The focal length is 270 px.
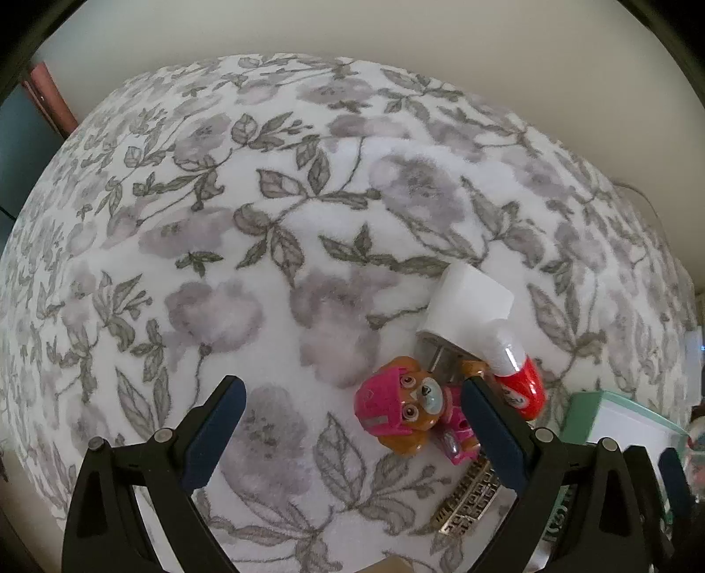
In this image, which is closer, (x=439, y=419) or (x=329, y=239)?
(x=439, y=419)

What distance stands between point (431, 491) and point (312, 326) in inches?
4.75

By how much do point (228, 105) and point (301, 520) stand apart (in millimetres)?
362

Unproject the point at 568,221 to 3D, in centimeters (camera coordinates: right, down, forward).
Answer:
(19.1, -7.1, 17.4)

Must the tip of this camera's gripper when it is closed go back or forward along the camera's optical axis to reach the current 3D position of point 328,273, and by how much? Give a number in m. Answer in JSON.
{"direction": "forward", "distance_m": 0.026}

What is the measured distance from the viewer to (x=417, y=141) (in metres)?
0.189

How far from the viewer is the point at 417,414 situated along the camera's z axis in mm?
108

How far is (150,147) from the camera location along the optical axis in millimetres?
196

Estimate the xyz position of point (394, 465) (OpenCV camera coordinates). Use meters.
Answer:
(0.024, 0.090, 0.129)

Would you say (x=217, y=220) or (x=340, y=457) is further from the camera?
(x=217, y=220)

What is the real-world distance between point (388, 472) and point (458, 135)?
0.262m

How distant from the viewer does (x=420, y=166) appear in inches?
7.04

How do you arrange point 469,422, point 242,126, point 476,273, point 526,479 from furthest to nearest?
point 242,126
point 476,273
point 469,422
point 526,479

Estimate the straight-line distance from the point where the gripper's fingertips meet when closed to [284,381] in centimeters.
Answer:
3.8

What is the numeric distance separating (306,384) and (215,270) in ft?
0.299

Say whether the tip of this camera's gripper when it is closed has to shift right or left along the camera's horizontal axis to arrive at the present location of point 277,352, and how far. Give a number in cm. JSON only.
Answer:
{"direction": "left", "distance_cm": 4.0}

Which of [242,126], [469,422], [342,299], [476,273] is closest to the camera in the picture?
[469,422]

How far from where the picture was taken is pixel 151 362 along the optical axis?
0.457 ft

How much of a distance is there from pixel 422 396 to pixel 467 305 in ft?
0.164

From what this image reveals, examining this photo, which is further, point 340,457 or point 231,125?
point 231,125

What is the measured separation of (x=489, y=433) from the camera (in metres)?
0.081

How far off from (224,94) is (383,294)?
29.1 cm

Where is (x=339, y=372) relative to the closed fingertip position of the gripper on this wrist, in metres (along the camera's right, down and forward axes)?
(-0.006, 0.003, 0.012)

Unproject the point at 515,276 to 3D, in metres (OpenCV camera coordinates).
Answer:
(0.111, -0.018, 0.159)

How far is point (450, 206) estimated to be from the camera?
0.560ft

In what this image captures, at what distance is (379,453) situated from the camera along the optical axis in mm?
131

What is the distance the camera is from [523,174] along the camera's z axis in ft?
0.607
